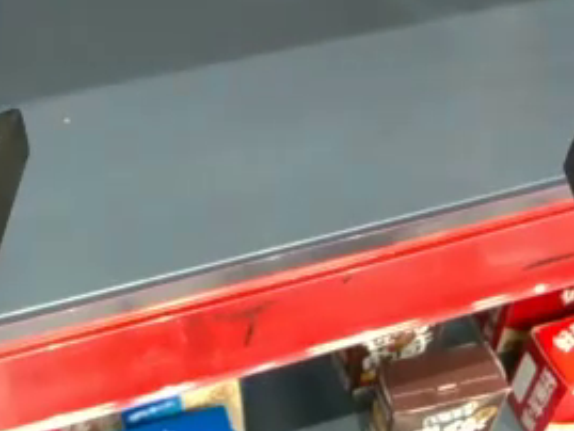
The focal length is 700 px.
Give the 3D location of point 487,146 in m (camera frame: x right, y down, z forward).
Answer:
(0.086, -0.030, 0.309)

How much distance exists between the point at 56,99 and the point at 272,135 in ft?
0.345

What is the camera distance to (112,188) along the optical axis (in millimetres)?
287

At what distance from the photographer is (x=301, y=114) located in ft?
1.052

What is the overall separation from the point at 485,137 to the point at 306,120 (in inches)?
3.11

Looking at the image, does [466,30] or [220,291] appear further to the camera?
[466,30]

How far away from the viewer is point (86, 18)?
1.224 ft

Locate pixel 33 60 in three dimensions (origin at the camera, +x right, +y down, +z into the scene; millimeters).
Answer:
(-130, -79, 347)

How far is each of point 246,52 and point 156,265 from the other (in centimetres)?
13.8

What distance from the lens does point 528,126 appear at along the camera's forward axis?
31.8 cm

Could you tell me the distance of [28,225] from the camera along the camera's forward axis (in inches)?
10.79

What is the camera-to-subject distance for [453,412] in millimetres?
532

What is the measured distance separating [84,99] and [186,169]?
0.070 metres

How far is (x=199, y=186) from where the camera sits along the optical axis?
289 mm

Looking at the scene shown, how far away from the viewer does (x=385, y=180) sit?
0.294 meters

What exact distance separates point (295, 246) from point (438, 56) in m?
0.142

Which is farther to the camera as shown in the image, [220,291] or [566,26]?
[566,26]

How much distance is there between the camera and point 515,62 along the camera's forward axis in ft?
1.148

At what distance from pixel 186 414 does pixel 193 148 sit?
0.322 m

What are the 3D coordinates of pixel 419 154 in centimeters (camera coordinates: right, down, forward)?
(5.6, -2.6, 30.5)
